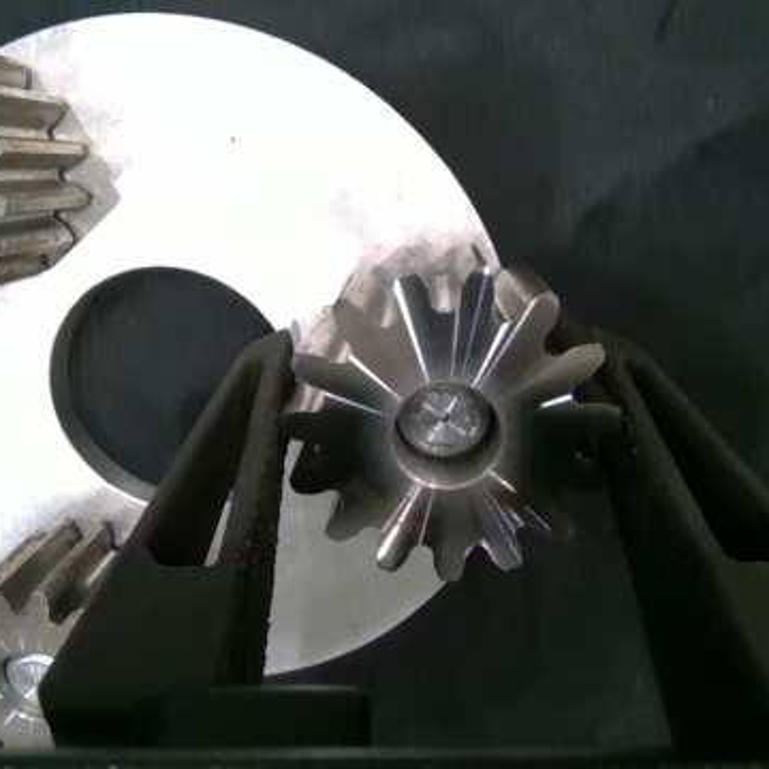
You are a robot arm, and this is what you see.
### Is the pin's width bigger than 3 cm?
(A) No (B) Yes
(A)

